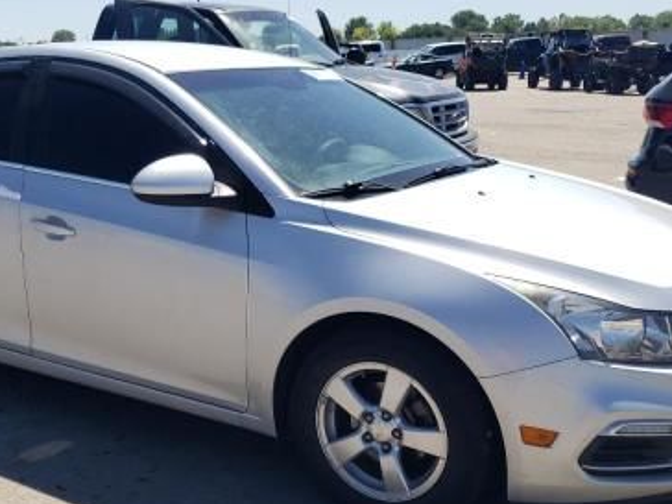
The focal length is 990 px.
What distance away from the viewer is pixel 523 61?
46.2m

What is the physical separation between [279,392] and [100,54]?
1.71 meters

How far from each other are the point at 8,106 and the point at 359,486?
236cm

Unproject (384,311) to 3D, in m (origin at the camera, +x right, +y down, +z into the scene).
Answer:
(0.16, 0.20, 3.34)

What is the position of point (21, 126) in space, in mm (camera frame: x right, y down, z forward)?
(-1389, -553, 4360)

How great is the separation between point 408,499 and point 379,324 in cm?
62

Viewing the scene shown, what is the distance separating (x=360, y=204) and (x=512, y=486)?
45.0 inches

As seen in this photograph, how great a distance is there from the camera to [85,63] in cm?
428

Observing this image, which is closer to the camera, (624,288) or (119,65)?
(624,288)

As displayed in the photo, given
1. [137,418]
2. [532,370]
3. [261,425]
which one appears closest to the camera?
[532,370]

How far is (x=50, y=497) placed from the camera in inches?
144

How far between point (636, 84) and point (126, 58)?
99.9 ft

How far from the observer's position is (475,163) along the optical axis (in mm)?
4604

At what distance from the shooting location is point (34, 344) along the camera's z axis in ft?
14.0

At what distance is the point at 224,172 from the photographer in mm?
3771

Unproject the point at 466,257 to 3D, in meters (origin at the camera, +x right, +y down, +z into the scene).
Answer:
(0.43, 0.02, 3.34)

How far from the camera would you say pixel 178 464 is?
13.1 feet

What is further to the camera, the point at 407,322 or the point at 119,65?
the point at 119,65

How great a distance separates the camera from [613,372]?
10.3ft

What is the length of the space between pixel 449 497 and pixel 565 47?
38.4 meters

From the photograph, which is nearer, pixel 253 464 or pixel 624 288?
pixel 624 288

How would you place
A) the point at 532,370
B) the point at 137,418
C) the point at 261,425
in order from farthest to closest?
the point at 137,418, the point at 261,425, the point at 532,370

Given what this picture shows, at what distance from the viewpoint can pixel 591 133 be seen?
17390 mm
